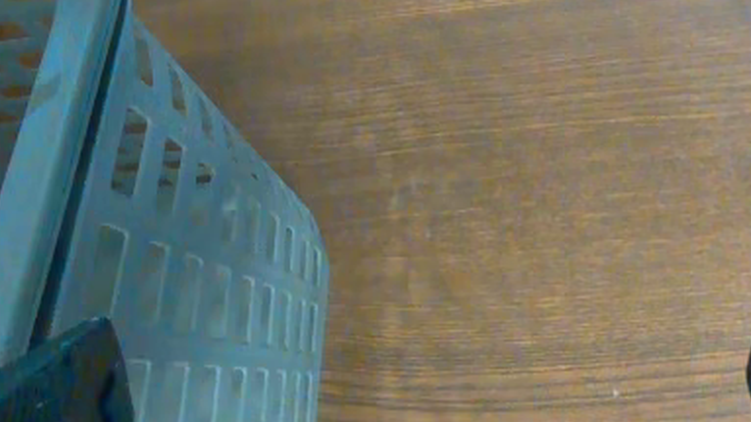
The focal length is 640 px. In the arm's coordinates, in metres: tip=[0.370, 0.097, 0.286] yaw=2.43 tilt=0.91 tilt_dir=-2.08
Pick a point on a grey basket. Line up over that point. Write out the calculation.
Grey basket: pixel (44, 193)
Where the gripper would land: (566, 398)
Offset right in the picture ≈ -0.095 m
Offset up in the picture ≈ 0.035 m
Picture right, in the arm's axes = (cos(yaw), sin(yaw)) = (cos(2.43), sin(2.43)) = (-0.757, 0.653)
Picture up, in the arm's axes = (-sin(yaw), cos(yaw)) = (-0.653, -0.757)
Move = offset right × picture right + offset up × picture up = -0.095 × (-0.757, 0.653) + 0.035 × (-0.653, -0.757) = (0.049, -0.089) m
New position = tip + move = (0.370, 0.097) + (0.049, -0.089) = (0.419, 0.008) m
Length of the move = √(0.049² + (-0.089)²) = 0.102 m
Lined up already (within 0.02 m)? 0.102 ≥ 0.02, so no
